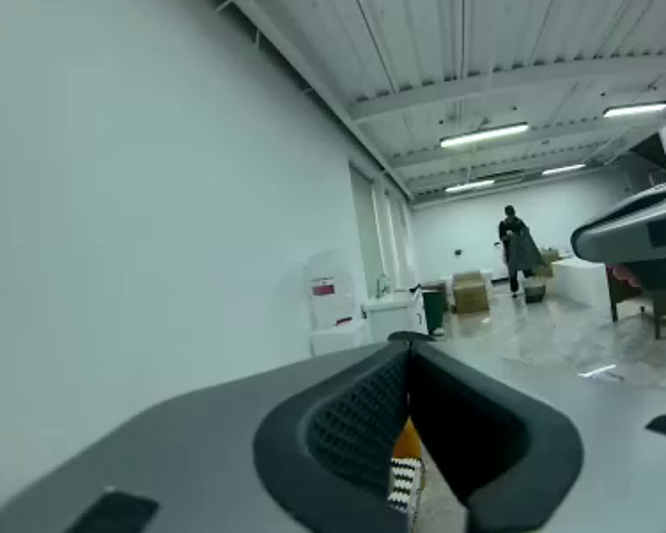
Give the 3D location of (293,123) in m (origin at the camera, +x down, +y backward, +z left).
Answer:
(-1.121, -1.997, 0.363)

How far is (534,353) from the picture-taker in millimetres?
2331

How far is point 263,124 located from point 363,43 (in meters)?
1.159

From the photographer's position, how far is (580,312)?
279.9 centimetres

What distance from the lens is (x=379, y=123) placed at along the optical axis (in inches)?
125.30

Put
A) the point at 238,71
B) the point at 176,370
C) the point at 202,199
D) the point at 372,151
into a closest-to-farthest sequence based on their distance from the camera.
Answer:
the point at 176,370, the point at 202,199, the point at 238,71, the point at 372,151

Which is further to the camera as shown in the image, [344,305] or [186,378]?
[344,305]

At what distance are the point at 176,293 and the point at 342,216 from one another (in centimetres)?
188.4

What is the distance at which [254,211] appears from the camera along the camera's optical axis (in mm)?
1524

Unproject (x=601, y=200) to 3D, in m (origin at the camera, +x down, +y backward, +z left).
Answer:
(-1.153, -3.719, -5.528)

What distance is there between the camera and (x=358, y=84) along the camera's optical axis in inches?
92.43

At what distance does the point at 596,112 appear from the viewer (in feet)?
8.575

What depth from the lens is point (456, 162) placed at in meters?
4.337

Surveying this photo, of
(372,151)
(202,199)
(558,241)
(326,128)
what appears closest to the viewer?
(202,199)

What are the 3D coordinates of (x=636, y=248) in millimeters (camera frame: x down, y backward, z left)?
(-1, -111, -202)

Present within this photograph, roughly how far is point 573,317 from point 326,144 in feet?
12.696

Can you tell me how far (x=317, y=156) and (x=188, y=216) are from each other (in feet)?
4.965

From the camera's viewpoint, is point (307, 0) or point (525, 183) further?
point (525, 183)

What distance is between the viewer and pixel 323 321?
1.821m

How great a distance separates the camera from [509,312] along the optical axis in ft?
12.806

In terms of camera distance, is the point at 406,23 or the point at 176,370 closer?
the point at 176,370

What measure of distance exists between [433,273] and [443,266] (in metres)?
0.273

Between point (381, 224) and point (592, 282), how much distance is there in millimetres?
3469
